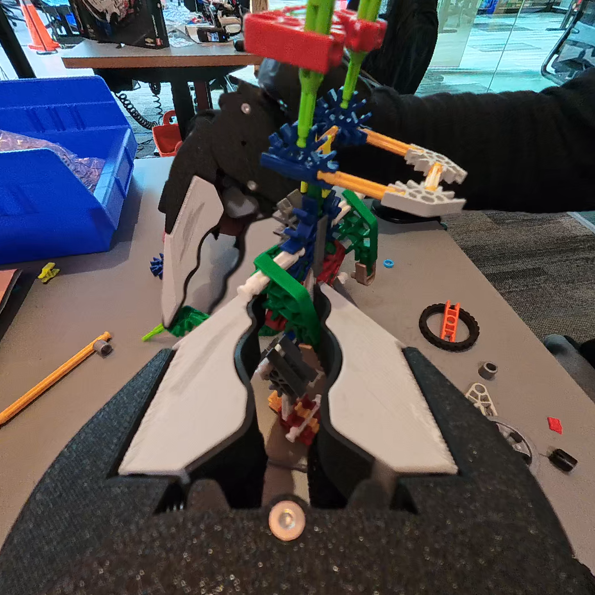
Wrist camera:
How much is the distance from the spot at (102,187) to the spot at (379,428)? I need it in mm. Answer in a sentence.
The estimated distance from the spot at (379,428) to the spot at (102,187) is 339 mm.
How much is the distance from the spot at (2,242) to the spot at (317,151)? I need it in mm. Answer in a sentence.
The estimated distance from the spot at (317,151) to the spot at (2,242) is 331 mm.
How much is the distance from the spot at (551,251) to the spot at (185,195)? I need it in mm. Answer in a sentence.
The estimated distance from the spot at (185,195) to the spot at (551,251) is 1839 mm.
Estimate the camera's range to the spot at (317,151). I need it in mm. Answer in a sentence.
The spot at (317,151) has a depth from the camera of 98 mm.
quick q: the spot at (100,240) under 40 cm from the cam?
yes
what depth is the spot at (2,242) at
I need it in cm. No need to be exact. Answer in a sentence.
The estimated depth of the spot at (2,242) from the camera is 28 cm.
